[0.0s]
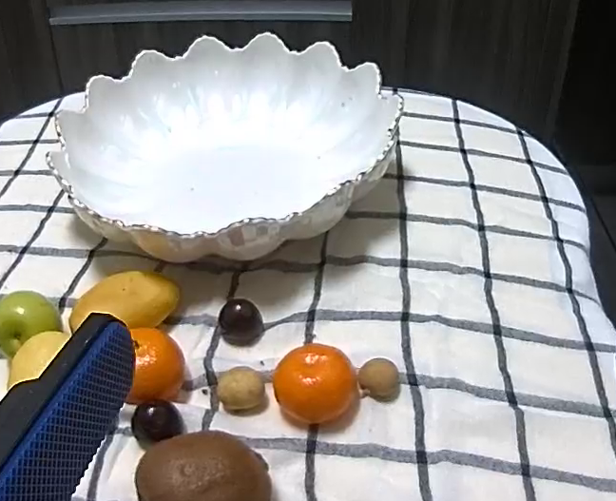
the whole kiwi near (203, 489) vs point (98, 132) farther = Point (98, 132).
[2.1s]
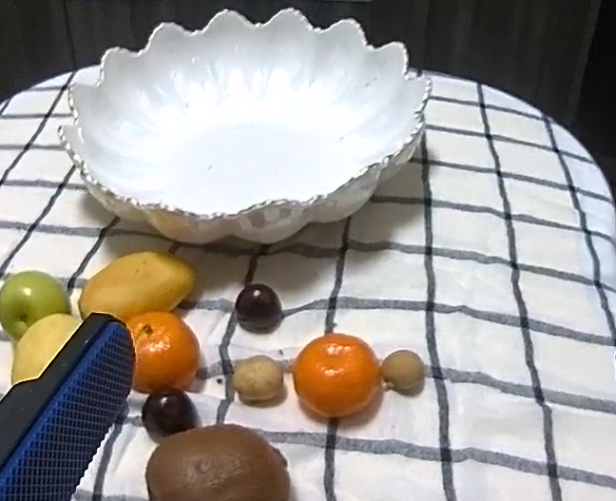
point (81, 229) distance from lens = 16.6 inches.
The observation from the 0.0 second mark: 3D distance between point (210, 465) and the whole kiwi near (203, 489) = 0.5 inches.
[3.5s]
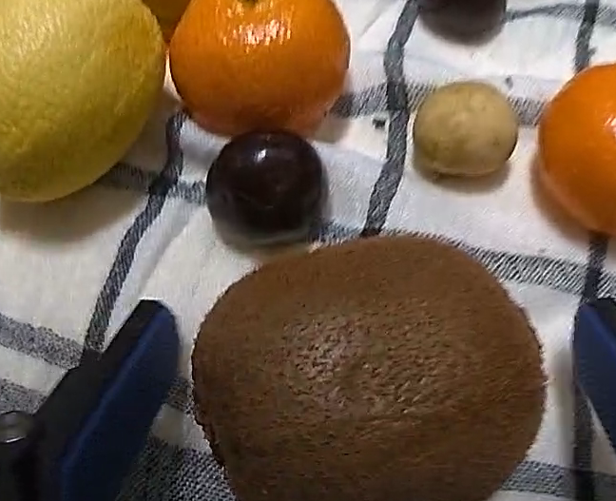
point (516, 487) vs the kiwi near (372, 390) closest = The kiwi near (372, 390).
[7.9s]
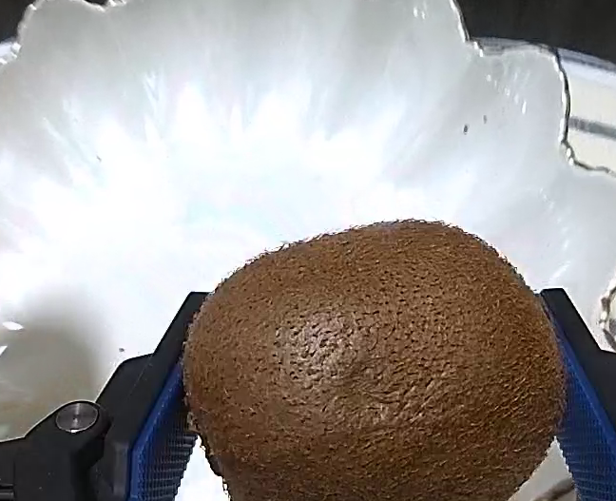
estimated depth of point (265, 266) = 3.8 inches.
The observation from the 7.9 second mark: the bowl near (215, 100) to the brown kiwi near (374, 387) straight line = 8.4 inches.
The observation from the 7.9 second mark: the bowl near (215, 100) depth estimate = 10.5 inches.
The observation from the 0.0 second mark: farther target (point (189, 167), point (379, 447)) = Point (189, 167).
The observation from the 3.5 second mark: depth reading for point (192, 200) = 6.0 inches.
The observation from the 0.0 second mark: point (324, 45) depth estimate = 20.9 inches.
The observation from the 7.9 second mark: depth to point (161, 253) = 9.5 inches.
